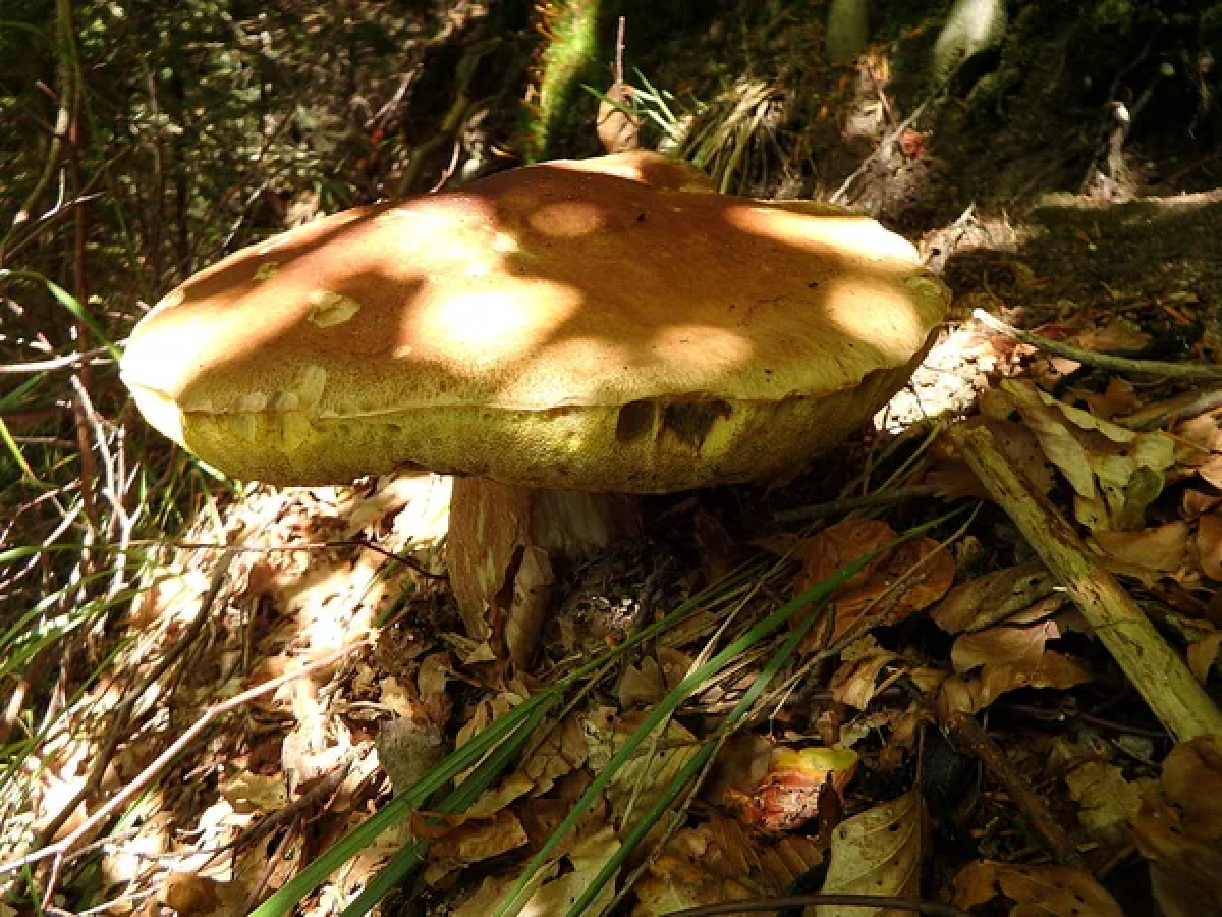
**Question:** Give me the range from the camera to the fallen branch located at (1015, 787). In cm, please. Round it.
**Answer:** Its depth is about 26 cm.

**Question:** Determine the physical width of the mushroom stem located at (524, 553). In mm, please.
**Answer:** About 48 mm, judging by the image.

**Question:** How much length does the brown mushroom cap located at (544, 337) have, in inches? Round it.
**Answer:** close to 8 in

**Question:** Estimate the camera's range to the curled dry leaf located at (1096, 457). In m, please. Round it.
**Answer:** The depth is 0.32 m.

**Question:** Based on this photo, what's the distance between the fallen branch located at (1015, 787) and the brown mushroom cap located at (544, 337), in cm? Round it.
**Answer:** Estimated: 15 cm.

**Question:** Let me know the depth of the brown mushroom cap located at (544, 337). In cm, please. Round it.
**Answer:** The camera is 27 cm from the brown mushroom cap located at (544, 337).

